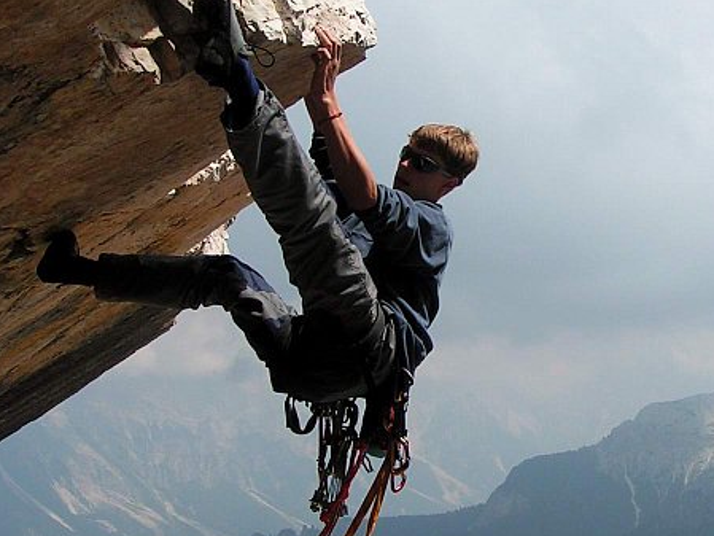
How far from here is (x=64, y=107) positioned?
522cm

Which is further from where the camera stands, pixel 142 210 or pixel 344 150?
pixel 142 210

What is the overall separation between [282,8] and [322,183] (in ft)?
3.37

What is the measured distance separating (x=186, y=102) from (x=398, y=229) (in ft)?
4.61

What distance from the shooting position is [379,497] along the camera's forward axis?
6670mm

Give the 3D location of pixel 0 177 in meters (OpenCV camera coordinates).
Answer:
(-1.92, -0.49, 5.67)

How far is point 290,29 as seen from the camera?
18.0 feet

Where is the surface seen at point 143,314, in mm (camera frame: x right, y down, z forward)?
(-2234, 489, 10902)

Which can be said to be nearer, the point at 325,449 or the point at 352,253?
the point at 352,253

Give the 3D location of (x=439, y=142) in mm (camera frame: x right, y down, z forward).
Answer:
(522, -789, 6253)

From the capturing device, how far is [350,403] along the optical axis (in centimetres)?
657

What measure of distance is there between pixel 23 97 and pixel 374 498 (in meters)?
3.40

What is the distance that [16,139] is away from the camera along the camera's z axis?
5374 millimetres

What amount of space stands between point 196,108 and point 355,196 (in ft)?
4.12

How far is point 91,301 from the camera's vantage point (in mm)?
9216

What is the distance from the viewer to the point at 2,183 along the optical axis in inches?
226

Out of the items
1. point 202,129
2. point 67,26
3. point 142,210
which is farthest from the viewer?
point 142,210

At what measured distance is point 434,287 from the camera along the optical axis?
637cm

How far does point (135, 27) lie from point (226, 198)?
412 centimetres

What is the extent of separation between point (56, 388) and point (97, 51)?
808 centimetres

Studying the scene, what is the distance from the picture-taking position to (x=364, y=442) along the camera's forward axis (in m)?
6.50

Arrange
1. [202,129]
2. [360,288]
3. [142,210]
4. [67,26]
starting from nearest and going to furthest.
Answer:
[67,26] → [360,288] → [202,129] → [142,210]

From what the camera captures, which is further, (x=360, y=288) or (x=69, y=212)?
(x=69, y=212)
